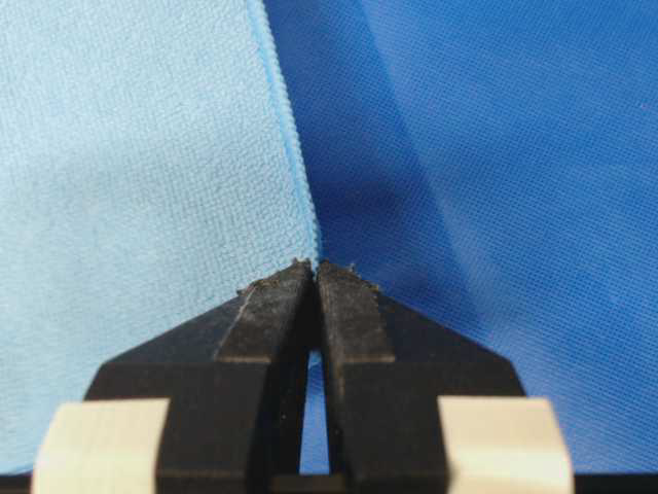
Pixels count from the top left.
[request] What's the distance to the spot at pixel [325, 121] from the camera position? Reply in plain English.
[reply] Maybe 19.7 centimeters.
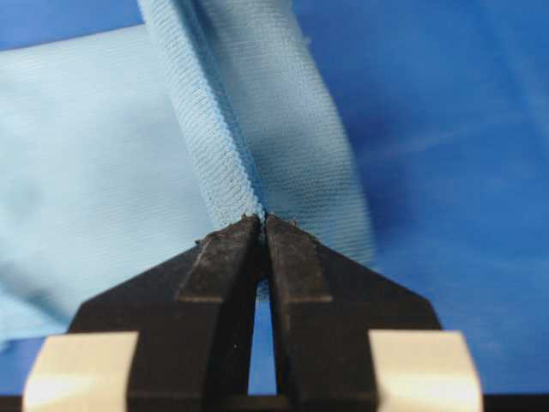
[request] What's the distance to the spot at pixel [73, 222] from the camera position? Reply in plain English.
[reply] Maybe 23.9 centimeters.
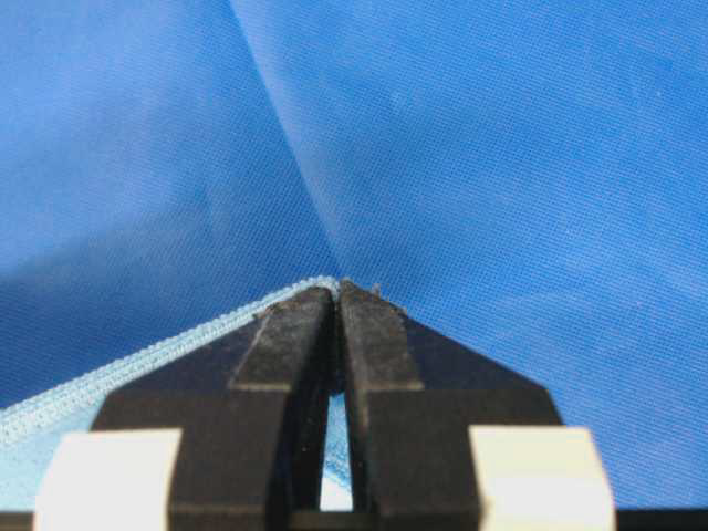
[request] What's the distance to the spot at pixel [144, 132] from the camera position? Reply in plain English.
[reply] Maybe 22.9 centimeters.
